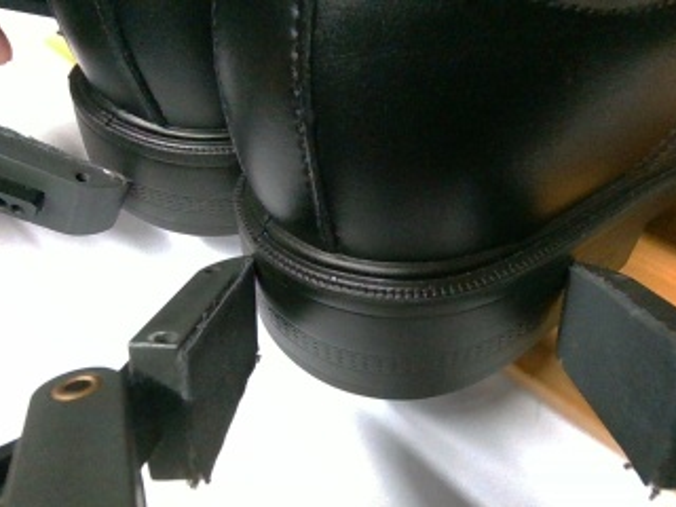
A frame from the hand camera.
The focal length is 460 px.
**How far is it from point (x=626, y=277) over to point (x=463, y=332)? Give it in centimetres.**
Approximately 3.2 centimetres.

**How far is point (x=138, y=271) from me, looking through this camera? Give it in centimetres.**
Approximately 18.6 centimetres.

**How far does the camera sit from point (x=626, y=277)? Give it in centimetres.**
Approximately 8.3 centimetres.

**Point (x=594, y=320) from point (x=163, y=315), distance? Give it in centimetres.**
Approximately 7.6 centimetres.

